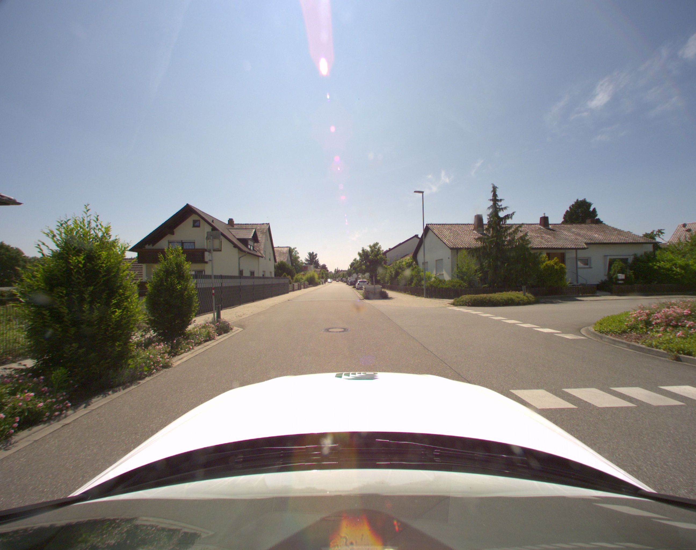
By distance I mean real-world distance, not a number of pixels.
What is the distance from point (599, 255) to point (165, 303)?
31.7 meters

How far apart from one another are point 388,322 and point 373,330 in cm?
162

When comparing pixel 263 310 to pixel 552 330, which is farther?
pixel 263 310

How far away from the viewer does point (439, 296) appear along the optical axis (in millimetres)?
18778

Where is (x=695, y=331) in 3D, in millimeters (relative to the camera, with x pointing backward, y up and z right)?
(-5287, -1170, 6951)

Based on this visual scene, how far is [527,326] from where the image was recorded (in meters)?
8.19

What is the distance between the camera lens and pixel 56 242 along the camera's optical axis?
13.4 feet

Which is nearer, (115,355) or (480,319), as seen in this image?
(115,355)

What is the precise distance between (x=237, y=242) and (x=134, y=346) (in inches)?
919

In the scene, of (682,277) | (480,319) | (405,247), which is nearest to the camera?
(480,319)

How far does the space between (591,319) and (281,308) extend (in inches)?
558

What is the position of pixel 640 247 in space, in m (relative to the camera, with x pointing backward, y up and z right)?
(-23.53, 2.32, 26.02)

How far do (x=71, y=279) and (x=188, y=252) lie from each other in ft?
71.2

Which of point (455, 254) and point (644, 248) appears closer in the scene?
point (455, 254)

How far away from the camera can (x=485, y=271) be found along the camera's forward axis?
64.8 feet

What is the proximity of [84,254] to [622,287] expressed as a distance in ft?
94.9

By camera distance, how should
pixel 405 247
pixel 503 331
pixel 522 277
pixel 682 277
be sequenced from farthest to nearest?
pixel 405 247 → pixel 682 277 → pixel 522 277 → pixel 503 331

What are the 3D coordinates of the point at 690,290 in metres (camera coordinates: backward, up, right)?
(-20.55, -1.37, 26.64)

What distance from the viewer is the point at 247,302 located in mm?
17876

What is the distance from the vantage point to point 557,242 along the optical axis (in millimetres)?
22413

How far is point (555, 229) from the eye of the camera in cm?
2558

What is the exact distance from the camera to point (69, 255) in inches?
160

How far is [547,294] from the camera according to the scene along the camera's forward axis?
18.4 metres
